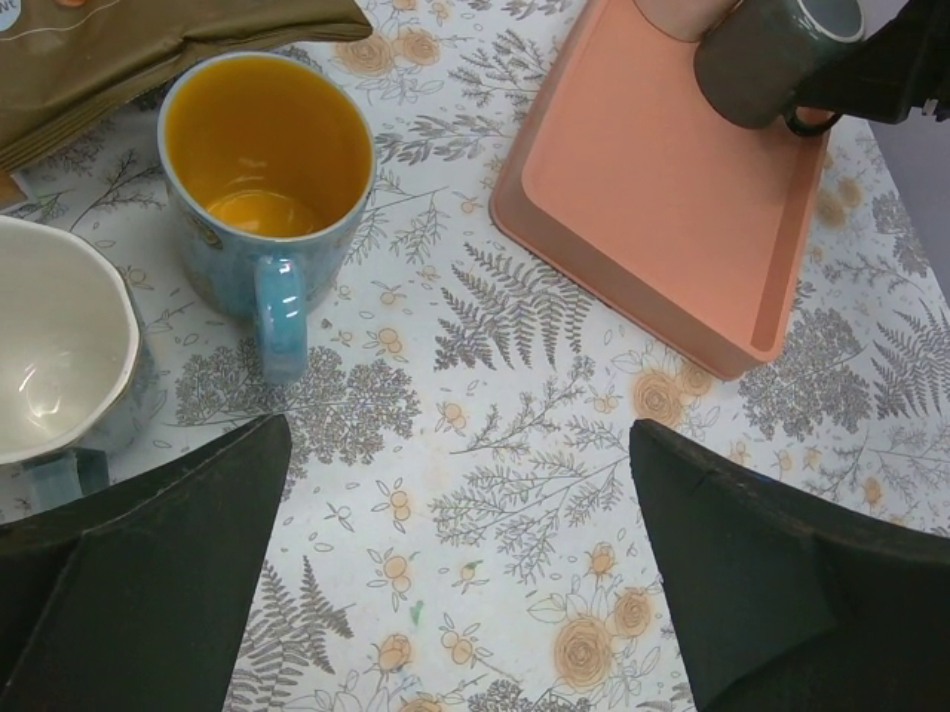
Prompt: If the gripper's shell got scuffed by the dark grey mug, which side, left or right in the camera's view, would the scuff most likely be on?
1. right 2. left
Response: 1. right

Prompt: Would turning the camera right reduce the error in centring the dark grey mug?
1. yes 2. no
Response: 1. yes

